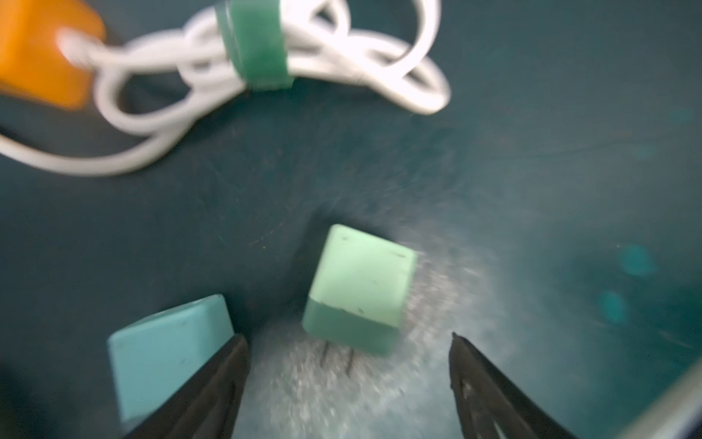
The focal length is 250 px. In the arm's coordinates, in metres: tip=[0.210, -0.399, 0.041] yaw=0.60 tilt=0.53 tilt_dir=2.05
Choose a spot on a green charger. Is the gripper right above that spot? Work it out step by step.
Green charger: pixel (361, 289)
Where the gripper would land: (346, 346)
Gap right in the image ≈ 0.006 m
Gap up in the image ≈ 0.021 m
Image right, in the arm's axes = (cos(yaw), sin(yaw)) = (cos(0.60), sin(0.60)) = (0.825, 0.565)
Image up, in the arm's axes = (-sin(yaw), cos(yaw)) = (-0.565, 0.825)
Move = gap right × image right + gap up × image up = 0.006 × (0.825, 0.565) + 0.021 × (-0.565, 0.825) = (-0.007, 0.021) m
New position = tip + move = (0.210, -0.399) + (-0.007, 0.021) = (0.203, -0.378) m
Distance to move = √((-0.007)² + 0.021²) = 0.022 m
Lined up (within 0.02 m)? 0.022 ≥ 0.02, so no
